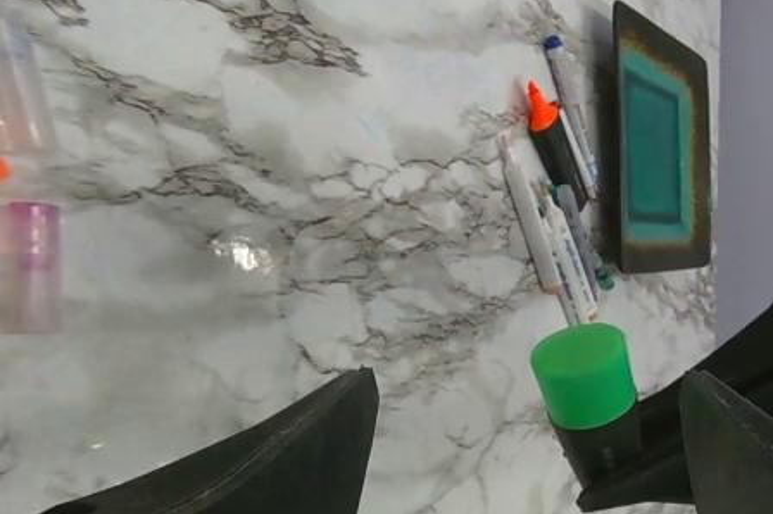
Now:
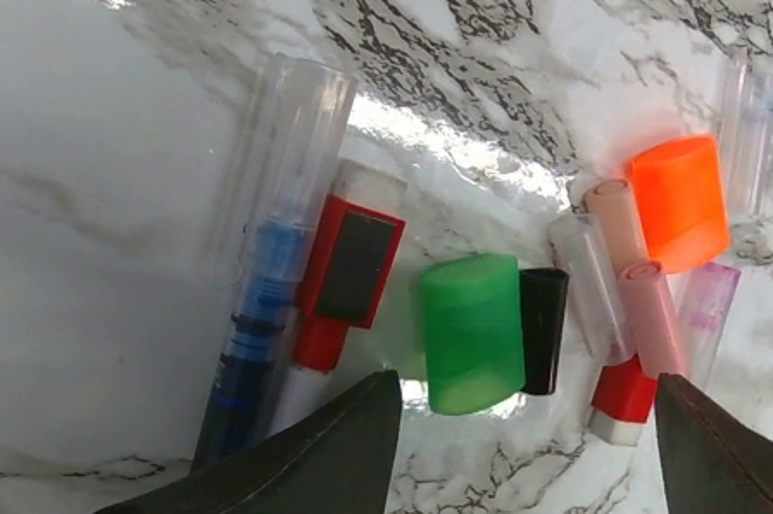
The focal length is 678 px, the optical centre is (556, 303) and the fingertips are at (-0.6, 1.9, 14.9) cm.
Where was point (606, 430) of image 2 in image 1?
out of view
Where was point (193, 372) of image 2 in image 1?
out of view
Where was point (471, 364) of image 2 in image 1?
out of view
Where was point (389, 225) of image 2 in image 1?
out of view
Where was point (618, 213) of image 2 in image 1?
out of view
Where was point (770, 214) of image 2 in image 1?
[107, 154]
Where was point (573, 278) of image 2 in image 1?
out of view
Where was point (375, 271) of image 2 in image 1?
out of view
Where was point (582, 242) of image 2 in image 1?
out of view
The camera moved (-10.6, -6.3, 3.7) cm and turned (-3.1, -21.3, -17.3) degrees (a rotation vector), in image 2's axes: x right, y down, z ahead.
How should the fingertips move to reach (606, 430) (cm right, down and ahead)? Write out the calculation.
In image 1: out of view, so can't triangulate
Estimated depth ~ 18.8 cm
Right of the camera = (x - centre x) * depth / focal length = (606 - 556) * 18.8 / 678 = 1.4 cm
Down from the camera = (y - centre y) * depth / focal length = (430 - 303) * 18.8 / 678 = 3.5 cm
From the fingertips = (right, down, depth) - fingertips = (1.4, 3.5, 18.8) - (-0.6, 1.9, 14.9) = (2.0, 1.6, 3.9) cm
Would the fingertips close on that exact spot? no
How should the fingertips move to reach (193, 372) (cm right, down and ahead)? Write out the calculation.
In image 1: out of view, so can't triangulate
Estimated depth ~ 12.8 cm
Right of the camera = (x - centre x) * depth / focal length = (193 - 556) * 12.8 / 678 = -6.9 cm
Down from the camera = (y - centre y) * depth / focal length = (372 - 303) * 12.8 / 678 = 1.3 cm
From the fingertips = (right, down, depth) - fingertips = (-6.9, 1.3, 12.8) - (-0.6, 1.9, 14.9) = (-6.3, -0.6, -2.1) cm
Would the fingertips close on that exact spot? no
